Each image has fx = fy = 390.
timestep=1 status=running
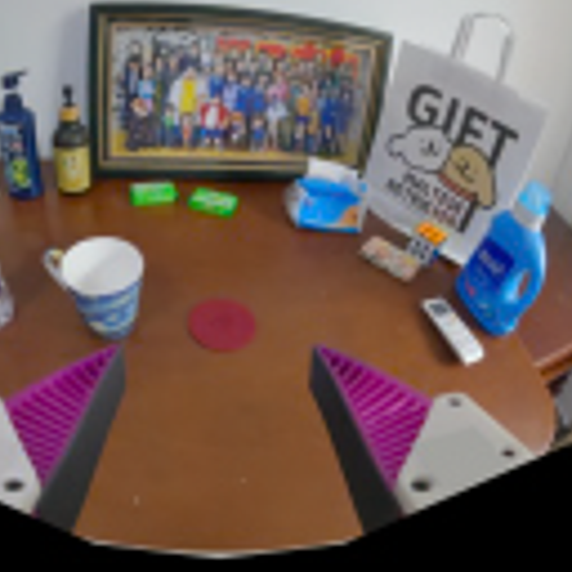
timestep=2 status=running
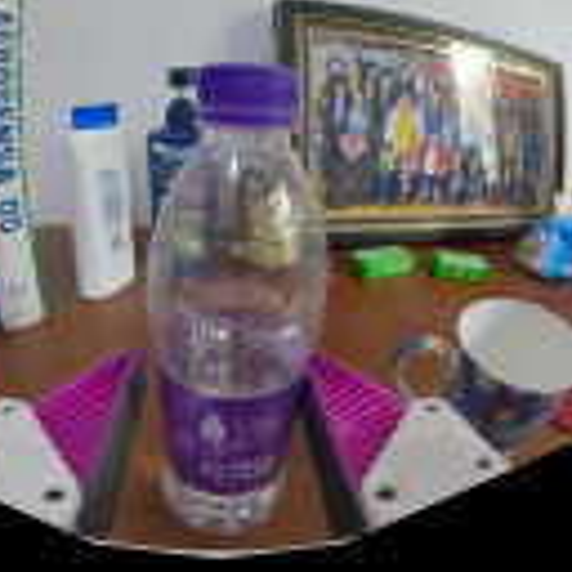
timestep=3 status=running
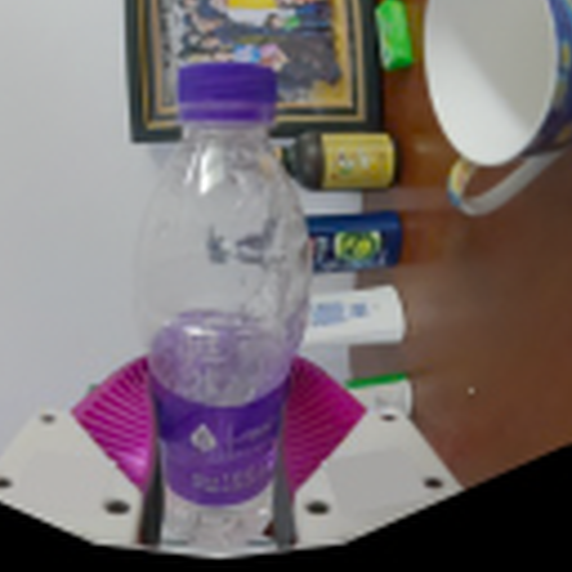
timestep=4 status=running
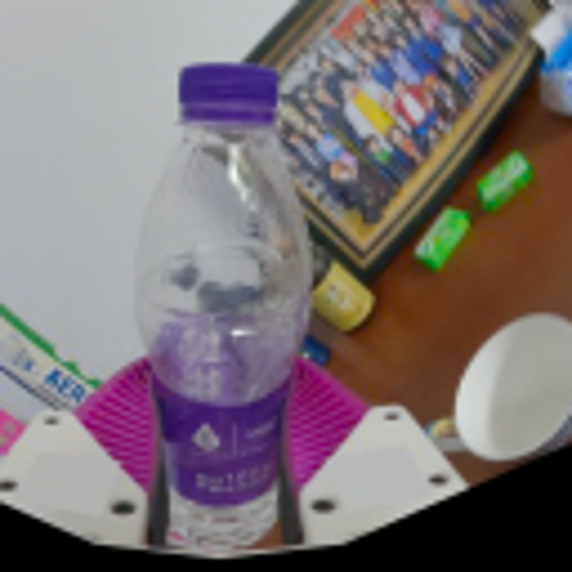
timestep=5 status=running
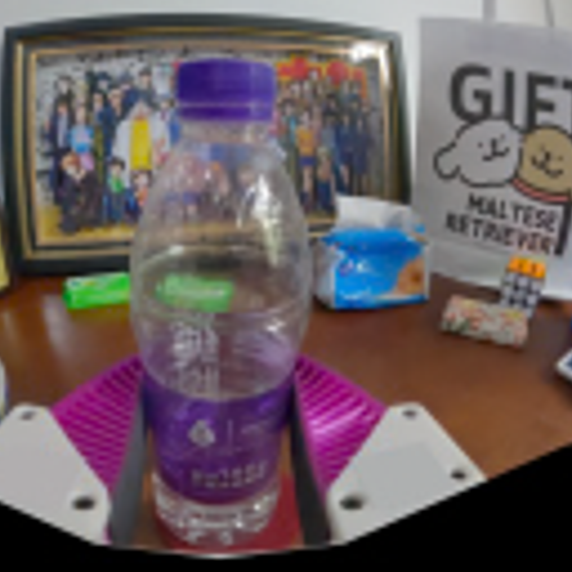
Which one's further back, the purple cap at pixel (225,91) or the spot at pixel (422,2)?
spot at pixel (422,2)
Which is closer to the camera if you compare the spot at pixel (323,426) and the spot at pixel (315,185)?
spot at pixel (323,426)
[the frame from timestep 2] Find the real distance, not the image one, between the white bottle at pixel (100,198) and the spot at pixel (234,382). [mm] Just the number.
300
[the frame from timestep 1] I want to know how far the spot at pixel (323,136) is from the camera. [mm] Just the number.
780
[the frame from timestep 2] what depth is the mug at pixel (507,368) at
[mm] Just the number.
235
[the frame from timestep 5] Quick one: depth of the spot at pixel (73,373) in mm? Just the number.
301
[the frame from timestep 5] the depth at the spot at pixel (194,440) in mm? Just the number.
118
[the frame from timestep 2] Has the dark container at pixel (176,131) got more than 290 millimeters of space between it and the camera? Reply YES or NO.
YES.
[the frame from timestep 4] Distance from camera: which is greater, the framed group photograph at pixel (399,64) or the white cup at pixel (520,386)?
framed group photograph
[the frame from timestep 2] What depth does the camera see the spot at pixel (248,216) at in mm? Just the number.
99
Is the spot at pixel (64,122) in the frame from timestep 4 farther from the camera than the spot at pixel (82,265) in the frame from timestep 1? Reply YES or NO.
YES.
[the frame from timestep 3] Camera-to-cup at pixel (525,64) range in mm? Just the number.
145
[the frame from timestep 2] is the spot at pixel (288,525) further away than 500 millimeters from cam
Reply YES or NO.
NO.
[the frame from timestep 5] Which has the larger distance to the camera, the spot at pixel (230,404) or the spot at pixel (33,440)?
spot at pixel (230,404)
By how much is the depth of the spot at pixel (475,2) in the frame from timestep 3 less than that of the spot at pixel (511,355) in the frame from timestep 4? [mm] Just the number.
108
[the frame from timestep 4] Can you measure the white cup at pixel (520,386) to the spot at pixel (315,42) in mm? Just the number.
482
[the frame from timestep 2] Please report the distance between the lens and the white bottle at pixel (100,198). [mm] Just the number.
340
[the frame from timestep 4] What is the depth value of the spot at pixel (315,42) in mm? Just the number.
460
